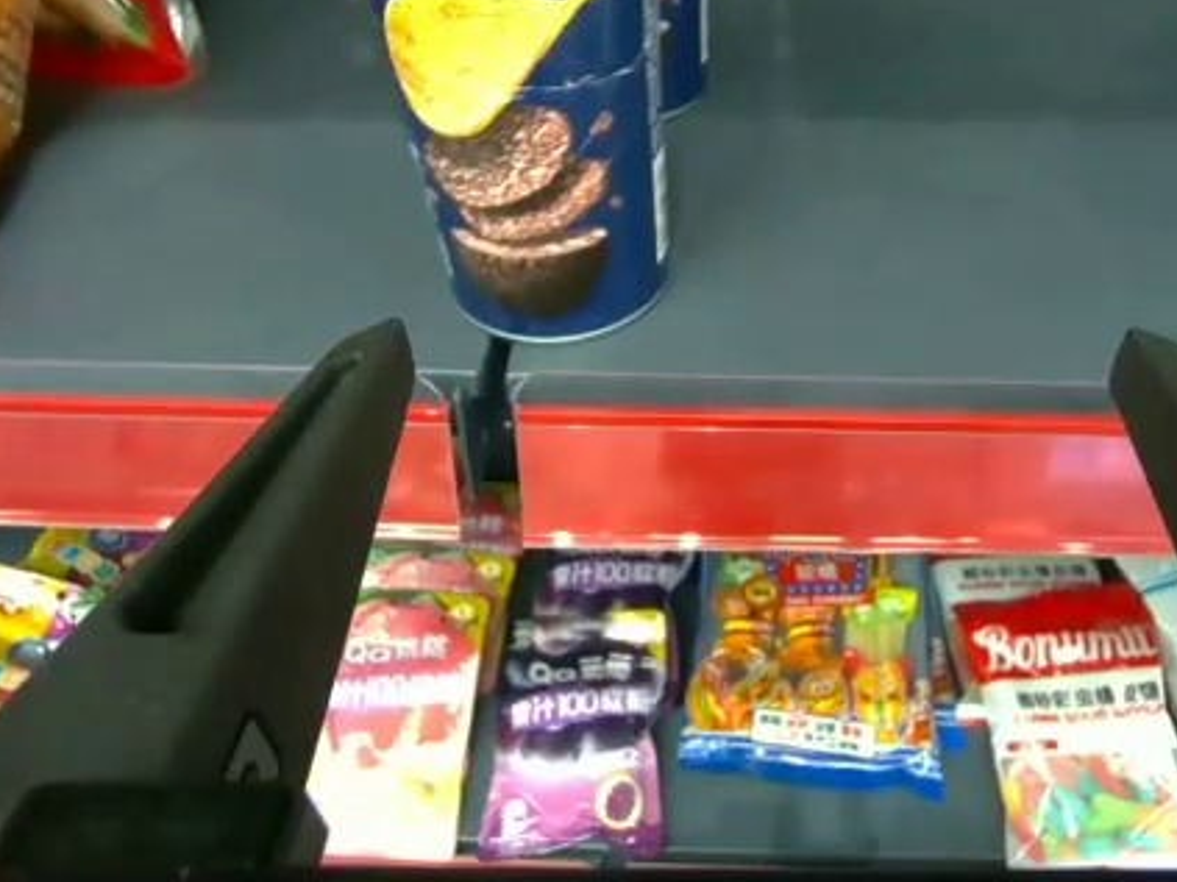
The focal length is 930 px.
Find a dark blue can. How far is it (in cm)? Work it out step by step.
Pixel: (530, 107)
Edges: (409, 112), (662, 105)
Apparent size = sqrt((662 - 409)^2 + (112 - 105)^2) = 253 px
Physical size: about 6.1 cm
Depth = focal length * physical size / apparent size = 930 * 6.1 / 253 = 22.4 cm
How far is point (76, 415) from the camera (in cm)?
26.0
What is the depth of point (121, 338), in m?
0.273
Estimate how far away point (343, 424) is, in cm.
10.3
